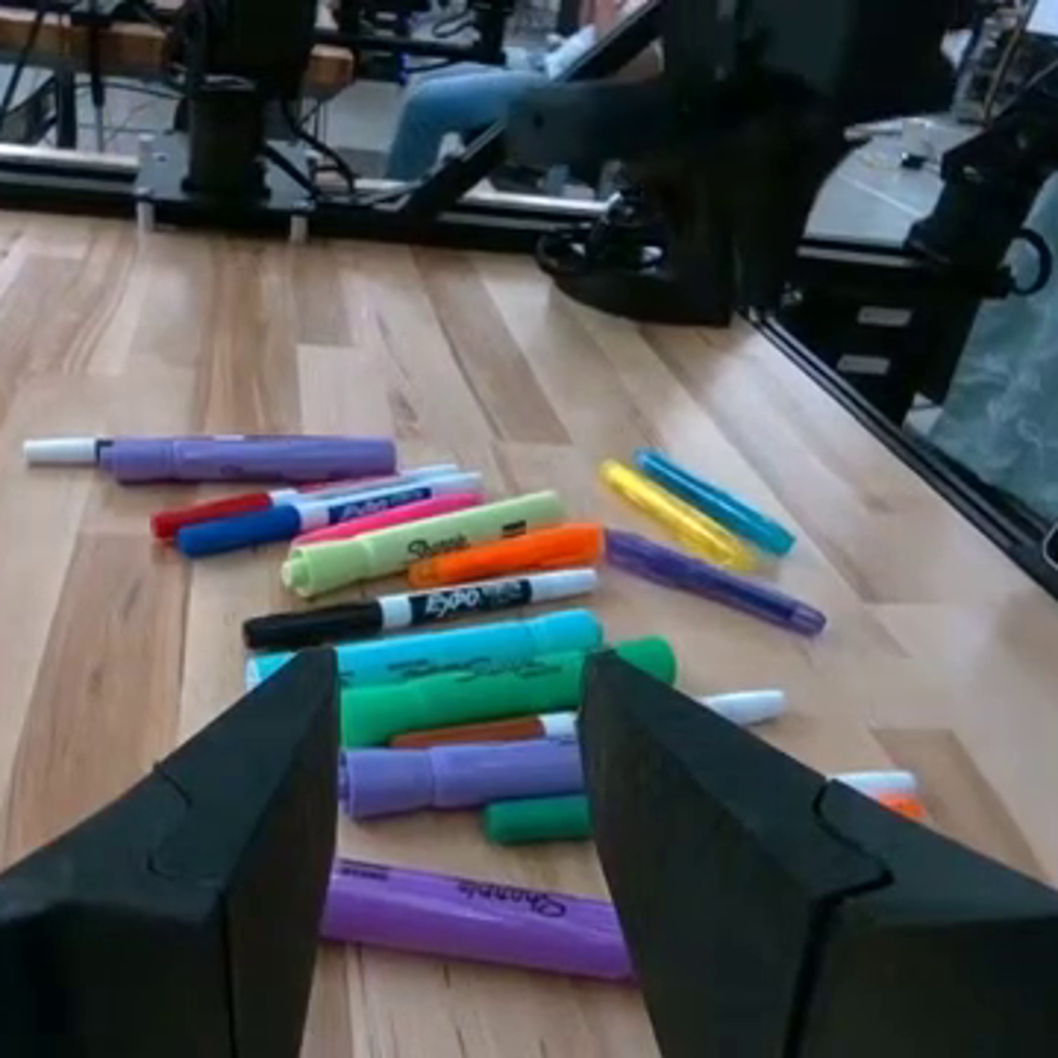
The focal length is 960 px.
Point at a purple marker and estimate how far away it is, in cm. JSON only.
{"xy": [401, 909], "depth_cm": 22.9}
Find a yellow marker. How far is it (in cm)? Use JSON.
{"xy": [700, 533], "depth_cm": 40.3}
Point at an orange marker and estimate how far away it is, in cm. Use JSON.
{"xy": [551, 548], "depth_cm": 37.9}
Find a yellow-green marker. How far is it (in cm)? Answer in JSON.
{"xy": [321, 568], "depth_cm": 34.5}
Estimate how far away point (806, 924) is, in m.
0.062
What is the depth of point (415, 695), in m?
0.291
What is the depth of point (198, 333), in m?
0.538
